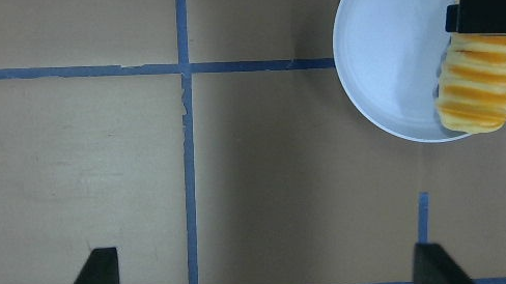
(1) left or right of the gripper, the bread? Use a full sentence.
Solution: Relative to the gripper, the bread is on the right.
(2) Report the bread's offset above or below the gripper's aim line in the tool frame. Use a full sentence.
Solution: The vertical component of the bread's offset from the gripper axis, in the wrist image, is 1.6 centimetres up.
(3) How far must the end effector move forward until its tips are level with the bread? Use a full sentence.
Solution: Along the gripper's pointing direction, the bread lies ahead of the fingertips by 28.0 centimetres.
